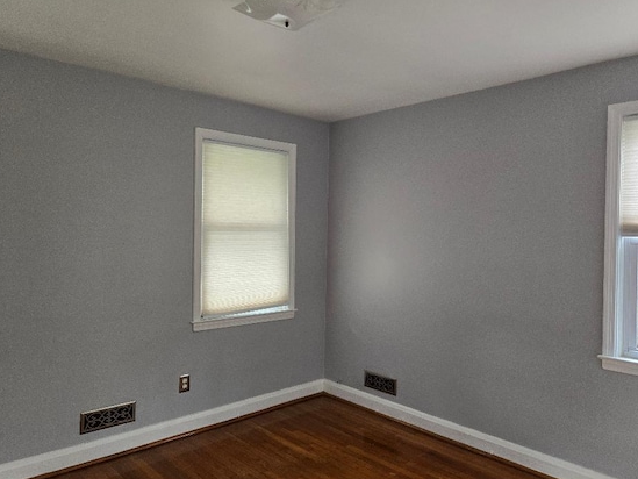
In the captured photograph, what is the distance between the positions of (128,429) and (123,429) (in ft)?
0.11

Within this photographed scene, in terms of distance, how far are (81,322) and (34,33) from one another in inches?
66.4

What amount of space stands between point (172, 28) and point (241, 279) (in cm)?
203

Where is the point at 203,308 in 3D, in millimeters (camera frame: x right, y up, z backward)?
(-870, -524, -3643)

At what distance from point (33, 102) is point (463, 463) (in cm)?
348

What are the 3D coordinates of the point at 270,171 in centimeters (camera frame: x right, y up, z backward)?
(-41, 57, -404)

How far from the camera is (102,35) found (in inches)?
98.7

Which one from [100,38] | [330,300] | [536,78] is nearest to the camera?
[100,38]

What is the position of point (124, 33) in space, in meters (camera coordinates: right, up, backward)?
(-0.99, 1.06, -2.47)

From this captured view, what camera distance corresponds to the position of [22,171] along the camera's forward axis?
2829 mm

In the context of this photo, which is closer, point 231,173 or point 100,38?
point 100,38

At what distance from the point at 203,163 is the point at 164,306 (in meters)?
1.09

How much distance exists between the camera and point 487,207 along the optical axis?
3.28 m

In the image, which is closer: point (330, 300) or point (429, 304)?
point (429, 304)

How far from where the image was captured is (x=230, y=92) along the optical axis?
11.5 ft

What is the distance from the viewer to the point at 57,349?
2969mm

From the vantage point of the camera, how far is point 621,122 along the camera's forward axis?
8.71ft

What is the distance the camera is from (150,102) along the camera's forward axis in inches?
131

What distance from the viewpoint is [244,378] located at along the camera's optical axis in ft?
12.8

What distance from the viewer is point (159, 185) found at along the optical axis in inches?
133

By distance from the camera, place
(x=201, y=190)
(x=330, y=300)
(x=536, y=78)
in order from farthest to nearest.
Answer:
(x=330, y=300) > (x=201, y=190) > (x=536, y=78)

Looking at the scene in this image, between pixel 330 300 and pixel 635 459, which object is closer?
pixel 635 459

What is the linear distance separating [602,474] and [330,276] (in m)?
2.52
